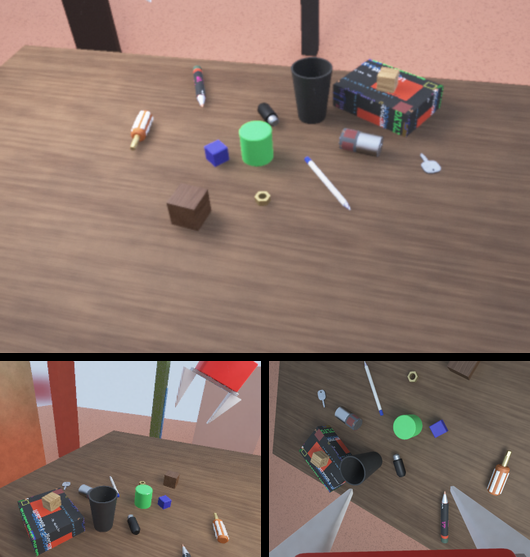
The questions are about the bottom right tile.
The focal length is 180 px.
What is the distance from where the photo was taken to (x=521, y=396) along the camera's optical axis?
1.077 ft

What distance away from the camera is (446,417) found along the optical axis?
0.386 meters

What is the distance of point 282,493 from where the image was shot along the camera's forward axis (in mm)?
1672

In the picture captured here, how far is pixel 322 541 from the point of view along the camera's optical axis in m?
0.096

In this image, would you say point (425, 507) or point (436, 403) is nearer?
point (436, 403)

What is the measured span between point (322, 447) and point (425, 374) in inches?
11.97

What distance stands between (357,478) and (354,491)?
0.388ft

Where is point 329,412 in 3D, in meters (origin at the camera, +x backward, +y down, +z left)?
(-0.497, -0.125, 0.189)

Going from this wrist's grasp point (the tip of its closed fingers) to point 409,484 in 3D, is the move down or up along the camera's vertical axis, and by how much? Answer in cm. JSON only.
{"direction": "down", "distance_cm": 3.8}

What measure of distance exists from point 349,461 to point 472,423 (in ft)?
0.908

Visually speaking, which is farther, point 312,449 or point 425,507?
point 312,449

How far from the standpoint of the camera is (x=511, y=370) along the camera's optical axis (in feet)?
1.067

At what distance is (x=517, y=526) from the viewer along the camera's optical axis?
0.383m

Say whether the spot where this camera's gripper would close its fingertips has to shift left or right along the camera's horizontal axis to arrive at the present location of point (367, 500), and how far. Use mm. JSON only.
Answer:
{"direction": "left", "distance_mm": 92}

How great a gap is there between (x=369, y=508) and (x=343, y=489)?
9.5 cm

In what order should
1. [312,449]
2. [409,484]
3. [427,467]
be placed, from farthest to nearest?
[312,449]
[409,484]
[427,467]

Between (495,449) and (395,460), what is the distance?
0.692ft

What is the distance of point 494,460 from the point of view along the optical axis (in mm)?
370

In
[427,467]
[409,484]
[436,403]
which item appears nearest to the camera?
[436,403]

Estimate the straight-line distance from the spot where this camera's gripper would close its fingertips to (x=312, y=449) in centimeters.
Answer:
41.5

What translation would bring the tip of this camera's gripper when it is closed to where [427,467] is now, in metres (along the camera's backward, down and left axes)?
(-0.276, -0.005, -0.063)

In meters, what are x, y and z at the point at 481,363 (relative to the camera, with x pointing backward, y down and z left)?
(-0.340, -0.175, -0.151)

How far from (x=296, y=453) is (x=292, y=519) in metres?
1.431

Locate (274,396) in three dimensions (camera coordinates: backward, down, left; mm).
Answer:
(-1420, -479, 960)

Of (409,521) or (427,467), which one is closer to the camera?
(427,467)

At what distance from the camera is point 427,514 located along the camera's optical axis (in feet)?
1.496

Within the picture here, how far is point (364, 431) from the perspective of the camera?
1.540 ft
